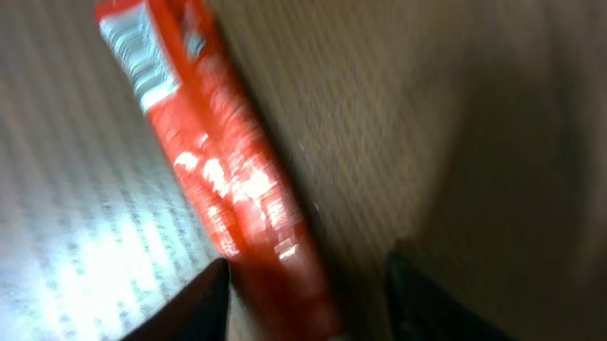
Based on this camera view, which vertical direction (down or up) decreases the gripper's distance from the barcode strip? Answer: up
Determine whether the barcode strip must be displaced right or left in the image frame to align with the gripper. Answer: right
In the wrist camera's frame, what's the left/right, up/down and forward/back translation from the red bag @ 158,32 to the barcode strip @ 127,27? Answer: left 1.0 centimetres, up 0.2 centimetres and forward 0.1 centimetres
